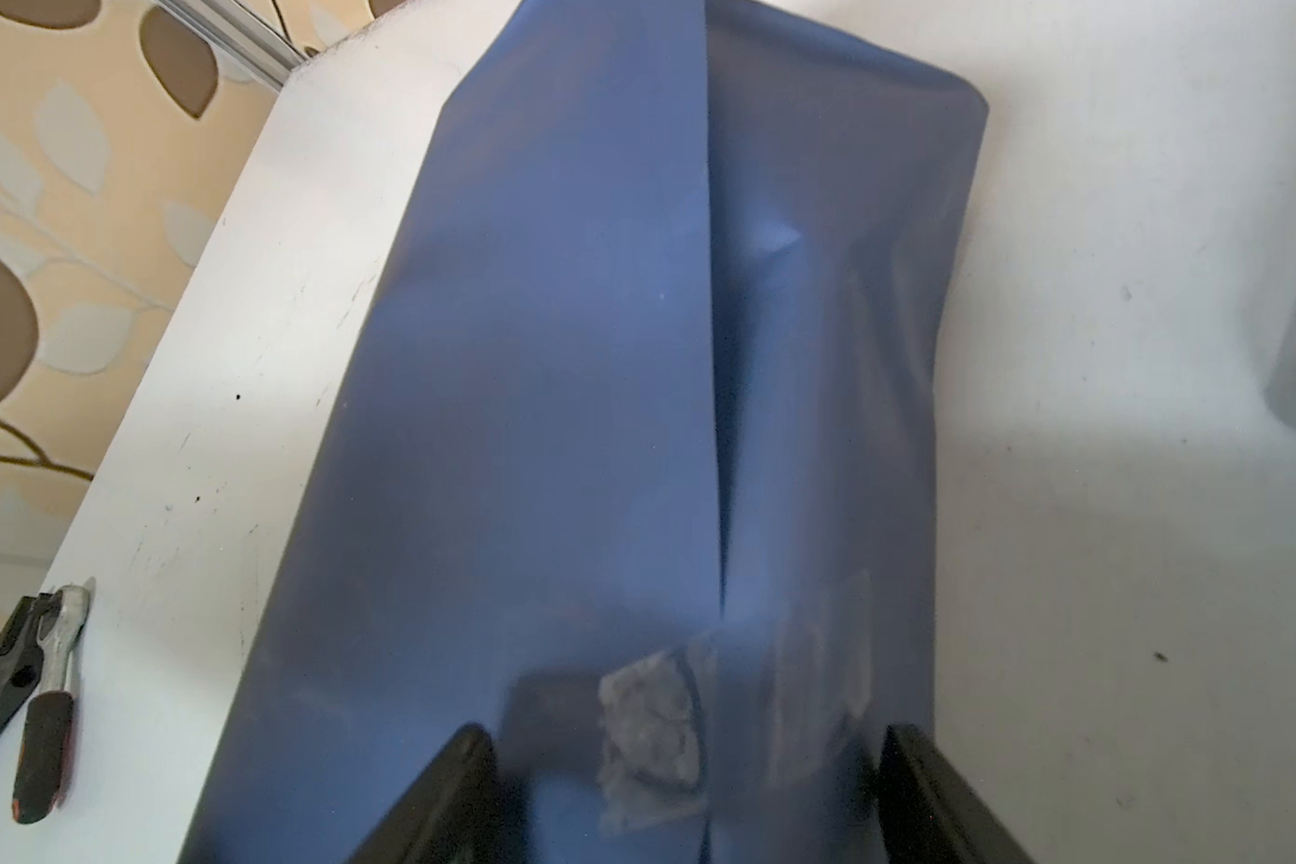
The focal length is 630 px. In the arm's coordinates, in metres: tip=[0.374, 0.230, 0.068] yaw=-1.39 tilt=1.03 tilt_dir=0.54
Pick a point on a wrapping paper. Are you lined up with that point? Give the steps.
Wrapping paper: at (610, 549)
Spot straight below the gripper: (684, 765)
Offset right in the picture ≈ -0.002 m
Offset up in the picture ≈ 0.027 m
Picture right, in the arm's axes = (cos(yaw), sin(yaw)) = (cos(-1.39), sin(-1.39)) = (0.180, -0.984)
Picture up, in the arm's axes = (-sin(yaw), cos(yaw)) = (0.984, 0.180)
Move = offset right * picture right + offset up * picture up = -0.002 * (0.180, -0.984) + 0.027 * (0.984, 0.180) = (0.026, 0.007) m
Goal = tip + move = (0.374, 0.230) + (0.026, 0.007) = (0.400, 0.237) m
Distance to move = sqrt(0.026^2 + 0.007^2) = 0.027 m
Lined up (within 0.02 m)? 0.027 >= 0.02, so no
